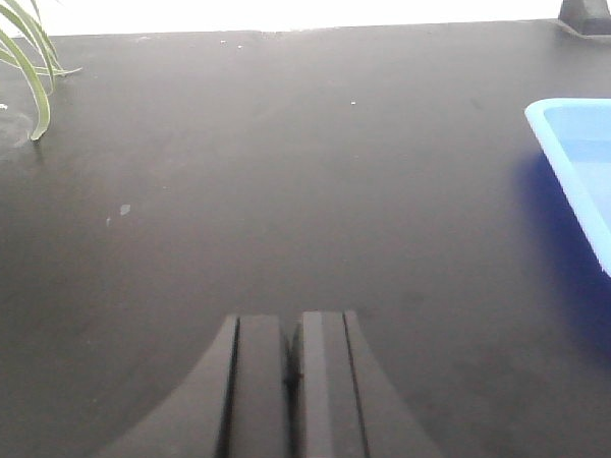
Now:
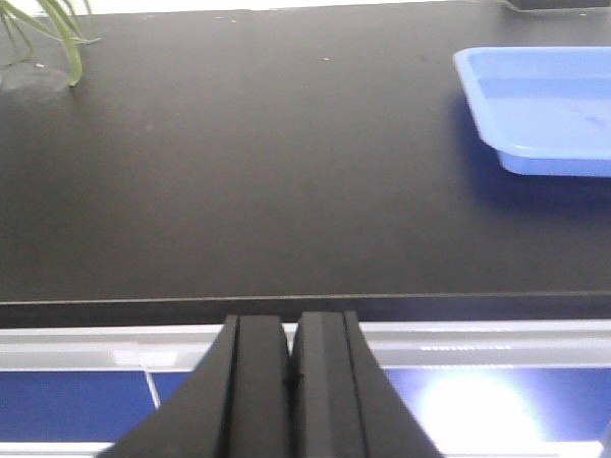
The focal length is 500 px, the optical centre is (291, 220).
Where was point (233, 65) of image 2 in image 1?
[238, 110]
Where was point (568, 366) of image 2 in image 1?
out of view
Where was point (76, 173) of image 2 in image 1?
[18, 290]
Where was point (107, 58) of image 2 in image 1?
[85, 97]
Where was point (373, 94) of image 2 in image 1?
[416, 159]
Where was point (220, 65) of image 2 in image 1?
[221, 110]
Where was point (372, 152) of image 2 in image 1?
[426, 262]
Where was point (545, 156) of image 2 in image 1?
out of view
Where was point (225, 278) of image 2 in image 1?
out of view
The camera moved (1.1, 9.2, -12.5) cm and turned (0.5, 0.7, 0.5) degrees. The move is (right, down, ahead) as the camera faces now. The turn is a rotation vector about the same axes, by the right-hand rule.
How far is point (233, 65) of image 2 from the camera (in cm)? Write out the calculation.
Same point in image 1: (238, 110)
Lens distortion: small
With the camera's turn undone = (238, 110) rotated by (-0.5, -0.7, -0.5) degrees = (231, 115)
Parallax in y = 115 - 65 = 50 px
Pixels from centre = 115 - 220 = -105 px
Depth = (focal length * move down - pixels from centre * move ahead) / parallax = (500 * 9.2 - (-105) * (-12.5)) / 50 = (4600 - 1312.5) / 50 = 3287.5 / 50 = 65.8 cm
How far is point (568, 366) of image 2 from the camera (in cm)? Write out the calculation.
Same point in image 1: out of view, so can't triangulate
Depth by eye ~ 38.9 cm
